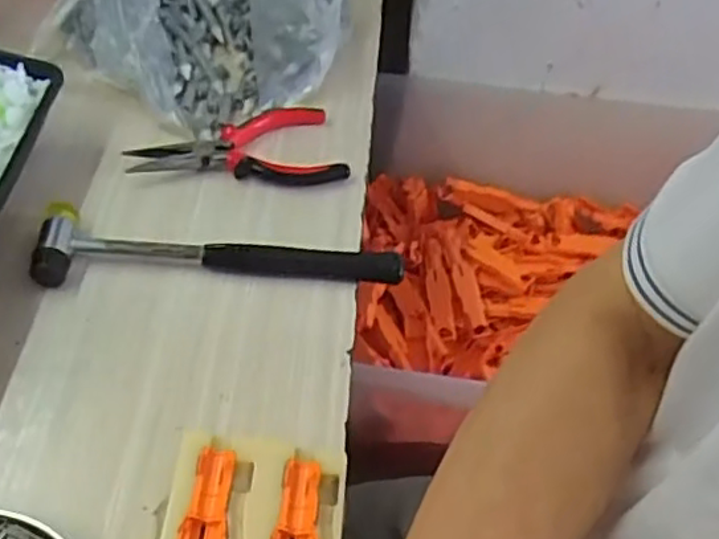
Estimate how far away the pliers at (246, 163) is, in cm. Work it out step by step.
Edges: (126, 170), (350, 170)
Physical size across the line of sight ≈ 16.5 cm
Apparent size = 350 - 126 = 224 px
Focal length ≈ 740 px
Depth = focal length · physical size / apparent size = 740 · 16.5 / 224 = 54.5 cm
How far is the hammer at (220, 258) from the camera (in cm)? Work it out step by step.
Edges: (30, 256), (397, 254)
Physical size across the line of sight ≈ 24.2 cm
Apparent size = √((397 - 30)² + (256 - 254)²) = 367 px
Depth = focal length · physical size / apparent size = 740 · 24.2 / 367 = 48.8 cm
